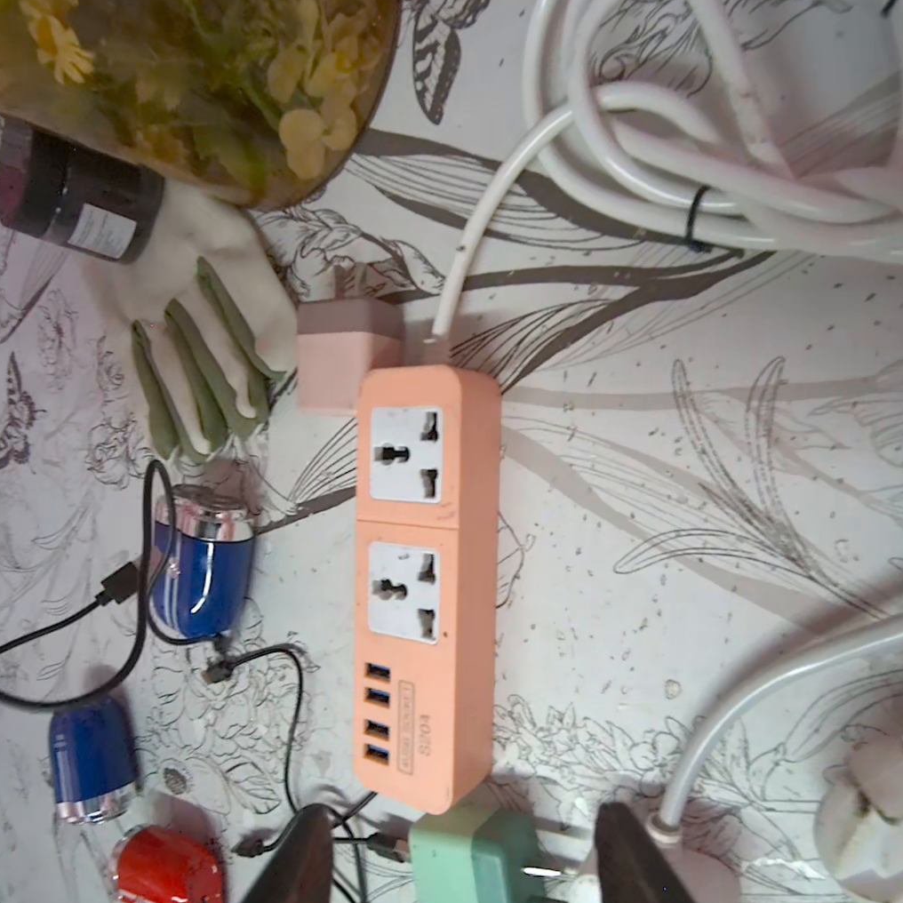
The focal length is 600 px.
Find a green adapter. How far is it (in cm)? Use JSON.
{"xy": [474, 845], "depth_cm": 22.6}
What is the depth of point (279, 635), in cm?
31.4
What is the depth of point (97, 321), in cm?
39.1
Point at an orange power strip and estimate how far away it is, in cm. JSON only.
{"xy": [427, 408], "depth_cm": 22.4}
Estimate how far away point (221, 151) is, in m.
0.256
